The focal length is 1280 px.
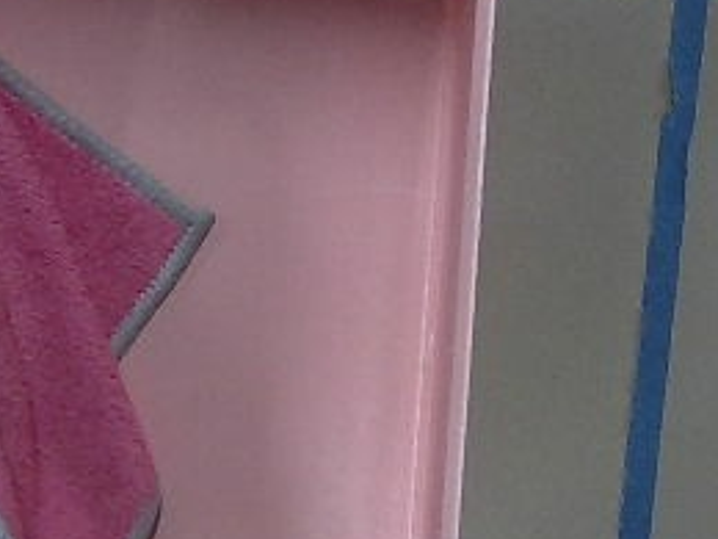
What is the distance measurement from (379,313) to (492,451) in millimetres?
56

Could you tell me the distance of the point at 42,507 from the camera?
38.9cm

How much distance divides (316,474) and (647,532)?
0.343ft

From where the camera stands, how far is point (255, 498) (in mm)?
404

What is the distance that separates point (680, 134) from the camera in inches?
15.46

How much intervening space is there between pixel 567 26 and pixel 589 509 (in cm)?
15.0

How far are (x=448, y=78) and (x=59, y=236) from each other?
0.420ft

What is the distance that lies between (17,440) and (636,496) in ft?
0.616

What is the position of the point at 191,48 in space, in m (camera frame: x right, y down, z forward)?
(-0.052, -0.069, 0.398)

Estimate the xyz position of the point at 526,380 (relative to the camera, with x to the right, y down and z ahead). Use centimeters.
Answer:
(5.2, 3.4, 39.8)

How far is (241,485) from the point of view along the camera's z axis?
404 millimetres

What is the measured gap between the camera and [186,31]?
398 mm

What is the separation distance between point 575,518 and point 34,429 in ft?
0.550

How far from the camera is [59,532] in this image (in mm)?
391

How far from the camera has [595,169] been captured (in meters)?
0.394

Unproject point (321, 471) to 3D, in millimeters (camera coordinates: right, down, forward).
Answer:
(-12, 63, 402)

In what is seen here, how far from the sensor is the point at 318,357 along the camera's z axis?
40.1 cm

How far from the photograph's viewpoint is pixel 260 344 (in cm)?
40.2
